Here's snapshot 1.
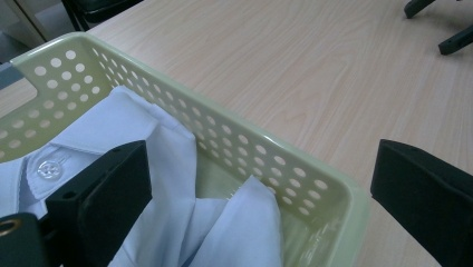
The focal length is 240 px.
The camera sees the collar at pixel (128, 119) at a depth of 17.6 centimeters.
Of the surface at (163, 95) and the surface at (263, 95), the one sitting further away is the surface at (263, 95).
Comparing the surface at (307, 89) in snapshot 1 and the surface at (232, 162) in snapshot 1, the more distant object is the surface at (307, 89) in snapshot 1.
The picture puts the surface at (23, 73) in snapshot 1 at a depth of 21.4 centimeters.
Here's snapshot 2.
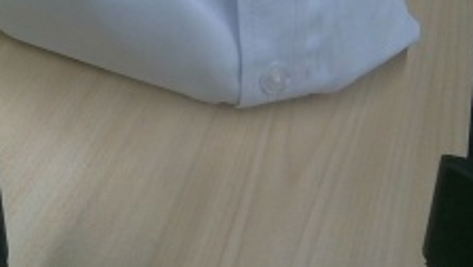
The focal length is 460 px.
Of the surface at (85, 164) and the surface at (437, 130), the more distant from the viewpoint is the surface at (437, 130).
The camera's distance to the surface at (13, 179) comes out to 13.8 centimeters.
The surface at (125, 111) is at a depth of 16.4 centimeters.
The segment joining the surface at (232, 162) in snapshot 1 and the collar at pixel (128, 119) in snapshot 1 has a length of 9.0 centimeters.
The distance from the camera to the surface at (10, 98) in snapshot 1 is 29.9 centimeters.
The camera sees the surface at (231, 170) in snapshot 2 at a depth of 16.9 centimeters.
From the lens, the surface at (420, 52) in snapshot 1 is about 33.8 centimeters away.
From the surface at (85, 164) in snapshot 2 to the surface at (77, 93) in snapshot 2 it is 2.8 centimeters.
